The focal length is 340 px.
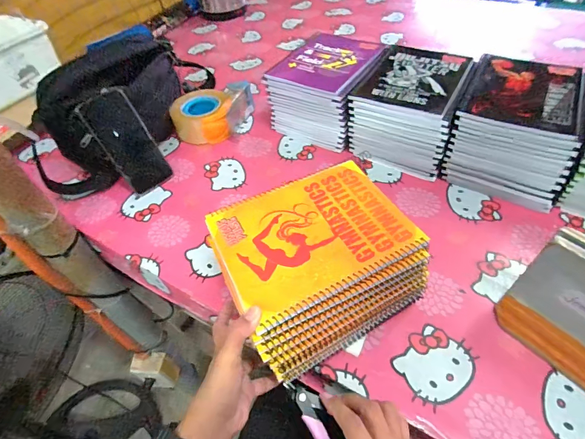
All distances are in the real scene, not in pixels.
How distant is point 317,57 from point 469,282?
1.545 feet

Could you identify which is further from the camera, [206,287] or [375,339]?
[206,287]

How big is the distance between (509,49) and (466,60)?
1.339 ft

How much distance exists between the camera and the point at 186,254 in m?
0.51

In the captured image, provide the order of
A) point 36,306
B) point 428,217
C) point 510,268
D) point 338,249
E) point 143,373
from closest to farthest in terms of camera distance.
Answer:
point 338,249 → point 510,268 → point 428,217 → point 36,306 → point 143,373

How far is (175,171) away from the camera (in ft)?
2.02

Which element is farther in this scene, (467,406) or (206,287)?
(206,287)

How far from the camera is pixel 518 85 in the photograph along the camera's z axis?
0.52 m

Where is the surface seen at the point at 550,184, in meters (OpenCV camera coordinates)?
(0.363, -0.049, 0.477)

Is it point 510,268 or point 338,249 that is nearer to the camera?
point 338,249

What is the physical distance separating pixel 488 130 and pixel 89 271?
673 mm

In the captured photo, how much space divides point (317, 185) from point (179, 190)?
291 millimetres

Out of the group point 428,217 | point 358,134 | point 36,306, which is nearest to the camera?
point 428,217

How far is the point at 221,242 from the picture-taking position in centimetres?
37.2

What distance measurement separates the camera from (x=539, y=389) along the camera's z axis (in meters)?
0.36

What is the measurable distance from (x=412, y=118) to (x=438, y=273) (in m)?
0.24

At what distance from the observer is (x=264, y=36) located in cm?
101.4

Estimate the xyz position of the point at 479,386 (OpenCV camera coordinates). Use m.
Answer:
(0.203, 0.181, 0.369)

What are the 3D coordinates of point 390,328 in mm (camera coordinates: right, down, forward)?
(120, 133, 414)

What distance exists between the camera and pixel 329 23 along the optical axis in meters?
1.04

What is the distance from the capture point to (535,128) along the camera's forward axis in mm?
457

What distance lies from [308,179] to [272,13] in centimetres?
93.0

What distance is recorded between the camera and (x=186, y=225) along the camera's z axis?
21.39 inches
